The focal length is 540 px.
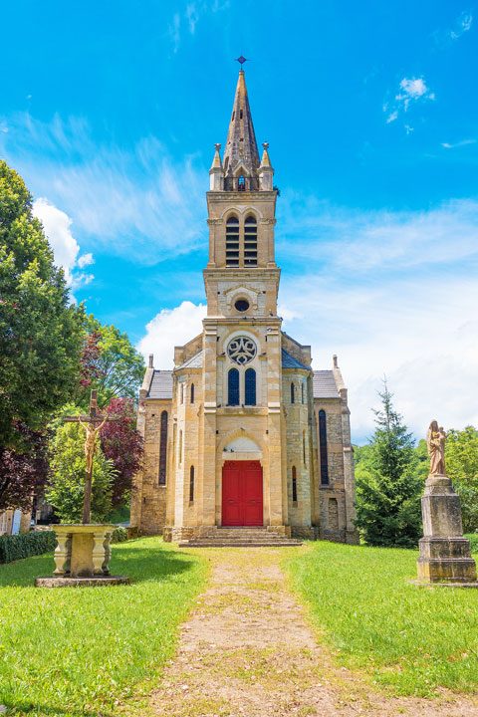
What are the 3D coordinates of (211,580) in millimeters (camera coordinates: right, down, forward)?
(-727, 5884, 14383)

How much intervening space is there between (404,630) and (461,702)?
2.27m

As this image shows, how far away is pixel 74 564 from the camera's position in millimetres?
13242

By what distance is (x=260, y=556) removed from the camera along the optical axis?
66.2 ft

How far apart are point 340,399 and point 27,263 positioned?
25.0 m

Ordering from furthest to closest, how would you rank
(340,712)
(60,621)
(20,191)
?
(20,191), (60,621), (340,712)

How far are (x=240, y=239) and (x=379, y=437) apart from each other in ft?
44.1

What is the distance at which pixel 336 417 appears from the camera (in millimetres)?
36594

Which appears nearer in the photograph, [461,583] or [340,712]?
[340,712]

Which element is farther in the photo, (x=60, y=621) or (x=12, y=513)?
(x=12, y=513)

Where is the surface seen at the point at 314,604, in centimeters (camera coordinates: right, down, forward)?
(143, 468, 1029)

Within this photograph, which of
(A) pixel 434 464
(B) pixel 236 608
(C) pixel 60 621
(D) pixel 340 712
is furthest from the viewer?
(A) pixel 434 464

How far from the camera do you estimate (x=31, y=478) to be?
2016 centimetres

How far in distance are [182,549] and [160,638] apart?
52.0 feet

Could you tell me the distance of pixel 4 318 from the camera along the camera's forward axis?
14.7 meters

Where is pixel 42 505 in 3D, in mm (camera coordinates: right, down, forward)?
(-15196, 11349, 41844)

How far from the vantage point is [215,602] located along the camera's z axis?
11070mm

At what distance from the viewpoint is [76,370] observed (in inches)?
650

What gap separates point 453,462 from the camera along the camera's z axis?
4650 cm

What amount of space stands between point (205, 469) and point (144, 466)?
9.09 meters

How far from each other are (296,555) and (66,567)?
9.86m

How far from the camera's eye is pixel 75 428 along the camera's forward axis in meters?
26.7

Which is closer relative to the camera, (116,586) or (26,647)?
(26,647)
